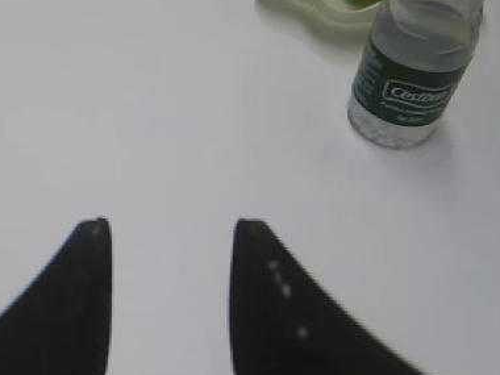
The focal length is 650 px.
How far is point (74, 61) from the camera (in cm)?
50.3
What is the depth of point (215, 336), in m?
0.355
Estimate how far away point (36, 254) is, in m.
0.387
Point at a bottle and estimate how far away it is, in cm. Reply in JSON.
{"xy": [425, 28], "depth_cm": 38.0}
